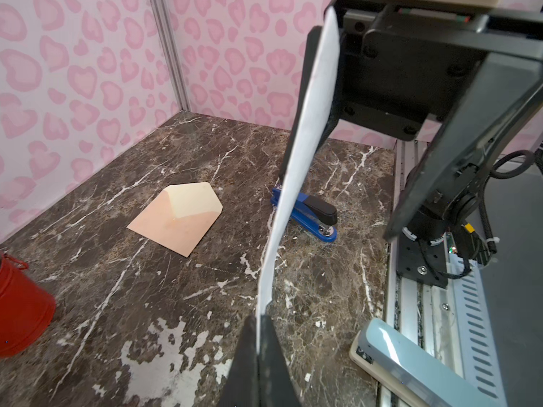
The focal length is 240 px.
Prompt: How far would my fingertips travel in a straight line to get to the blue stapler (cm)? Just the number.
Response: 36

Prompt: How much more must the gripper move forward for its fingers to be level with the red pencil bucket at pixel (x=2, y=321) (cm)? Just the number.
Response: 15

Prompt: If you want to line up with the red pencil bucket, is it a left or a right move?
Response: left

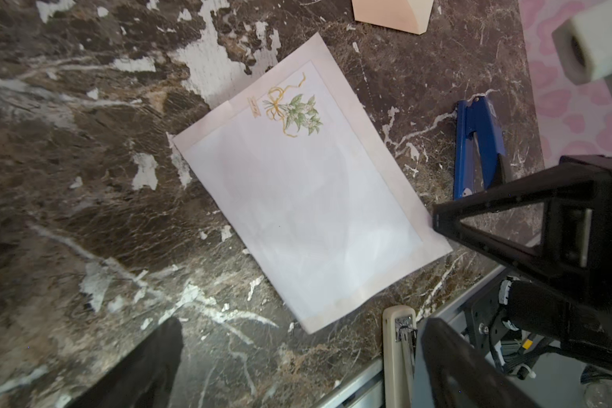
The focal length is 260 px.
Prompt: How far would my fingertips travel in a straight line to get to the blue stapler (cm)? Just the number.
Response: 37

